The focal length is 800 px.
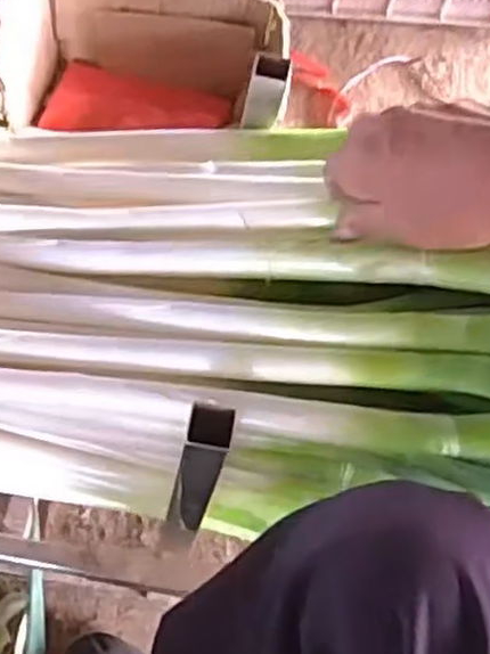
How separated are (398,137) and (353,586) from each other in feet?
0.72

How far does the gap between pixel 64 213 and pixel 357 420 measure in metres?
0.24

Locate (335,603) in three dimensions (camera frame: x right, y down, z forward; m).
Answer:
(0.041, 0.128, 0.362)

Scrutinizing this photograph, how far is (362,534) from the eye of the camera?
0.37 m

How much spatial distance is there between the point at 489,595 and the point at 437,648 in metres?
0.03

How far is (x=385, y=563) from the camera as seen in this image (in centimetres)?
35.5

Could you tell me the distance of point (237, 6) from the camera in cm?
109.2

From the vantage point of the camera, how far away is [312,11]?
1.40 metres

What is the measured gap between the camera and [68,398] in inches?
18.97

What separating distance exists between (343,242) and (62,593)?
535mm

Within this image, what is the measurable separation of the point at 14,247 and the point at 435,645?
0.36 meters

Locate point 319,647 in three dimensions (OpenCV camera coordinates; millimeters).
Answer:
(34, 150, 365)

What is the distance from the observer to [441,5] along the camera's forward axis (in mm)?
1422

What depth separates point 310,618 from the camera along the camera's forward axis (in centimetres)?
36.9

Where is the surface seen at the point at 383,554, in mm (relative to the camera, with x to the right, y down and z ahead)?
(61, 103, 358)

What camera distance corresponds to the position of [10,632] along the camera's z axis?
785 millimetres

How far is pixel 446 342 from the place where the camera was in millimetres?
461
